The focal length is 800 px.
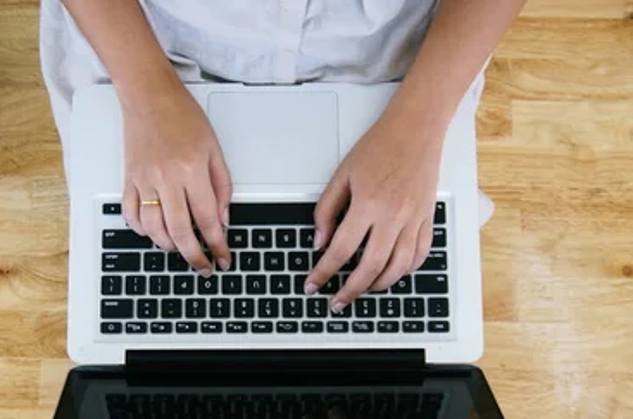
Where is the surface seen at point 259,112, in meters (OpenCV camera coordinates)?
(-0.06, -0.09, 0.78)

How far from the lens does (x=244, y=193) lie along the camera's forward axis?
2.49ft

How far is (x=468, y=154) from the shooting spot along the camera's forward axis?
2.56ft

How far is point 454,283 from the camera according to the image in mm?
762

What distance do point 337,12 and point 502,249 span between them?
658 mm

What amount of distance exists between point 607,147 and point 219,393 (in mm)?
882

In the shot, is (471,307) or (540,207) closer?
(471,307)

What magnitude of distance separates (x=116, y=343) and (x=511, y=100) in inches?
33.9

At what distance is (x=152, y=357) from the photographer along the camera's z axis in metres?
0.72

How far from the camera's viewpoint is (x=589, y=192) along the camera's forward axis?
1.33 metres

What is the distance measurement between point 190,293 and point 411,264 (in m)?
0.21

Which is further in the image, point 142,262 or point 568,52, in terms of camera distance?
point 568,52

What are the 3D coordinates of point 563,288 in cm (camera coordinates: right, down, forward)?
(38, 12, 129)

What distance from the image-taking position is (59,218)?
123 cm

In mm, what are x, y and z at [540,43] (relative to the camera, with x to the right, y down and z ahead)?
(366, -271, 1380)

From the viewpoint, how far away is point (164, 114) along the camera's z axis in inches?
27.8

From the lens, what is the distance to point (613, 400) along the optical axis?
126 centimetres

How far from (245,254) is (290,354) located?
0.10 m

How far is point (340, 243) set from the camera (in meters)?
0.71

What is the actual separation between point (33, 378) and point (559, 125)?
93 cm

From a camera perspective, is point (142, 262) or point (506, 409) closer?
point (142, 262)
